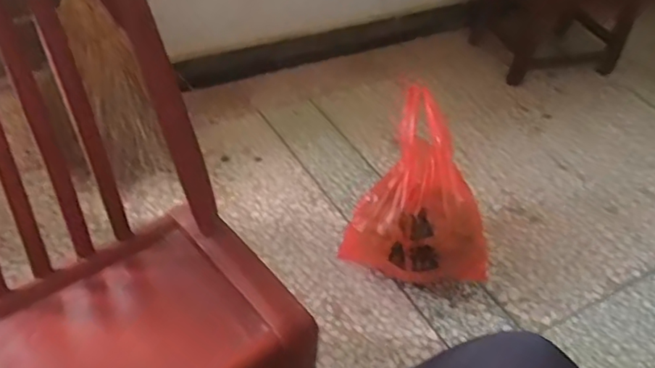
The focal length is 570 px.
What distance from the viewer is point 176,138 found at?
2.206 feet

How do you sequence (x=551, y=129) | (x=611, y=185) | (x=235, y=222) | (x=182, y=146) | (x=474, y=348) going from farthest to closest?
(x=551, y=129)
(x=611, y=185)
(x=235, y=222)
(x=182, y=146)
(x=474, y=348)

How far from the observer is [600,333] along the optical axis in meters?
1.027

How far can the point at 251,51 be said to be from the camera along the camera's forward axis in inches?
69.31

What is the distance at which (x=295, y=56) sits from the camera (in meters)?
1.805

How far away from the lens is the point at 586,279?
3.672 ft

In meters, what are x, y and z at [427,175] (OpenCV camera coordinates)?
(0.174, -0.014, 0.989)

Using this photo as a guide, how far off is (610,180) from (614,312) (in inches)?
15.04

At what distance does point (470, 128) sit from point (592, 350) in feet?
2.050

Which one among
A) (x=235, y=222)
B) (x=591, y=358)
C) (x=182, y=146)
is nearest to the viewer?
(x=182, y=146)

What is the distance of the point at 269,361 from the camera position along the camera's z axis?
625mm

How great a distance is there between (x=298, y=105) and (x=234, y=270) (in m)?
0.818

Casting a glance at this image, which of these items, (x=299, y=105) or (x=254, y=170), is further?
(x=299, y=105)

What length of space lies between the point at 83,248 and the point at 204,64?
1152 mm

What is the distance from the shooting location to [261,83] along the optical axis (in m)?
1.466

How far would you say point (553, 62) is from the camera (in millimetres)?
1615

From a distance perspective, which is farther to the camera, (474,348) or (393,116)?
(393,116)

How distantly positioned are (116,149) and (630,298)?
3.472 feet

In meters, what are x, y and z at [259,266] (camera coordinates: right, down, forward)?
(-0.081, 0.099, 0.681)

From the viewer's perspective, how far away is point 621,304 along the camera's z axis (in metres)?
1.083

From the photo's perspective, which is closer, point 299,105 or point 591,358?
point 591,358

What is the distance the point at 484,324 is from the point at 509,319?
0.052m

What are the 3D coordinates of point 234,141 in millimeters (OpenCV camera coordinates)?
(-218, -99, 1339)
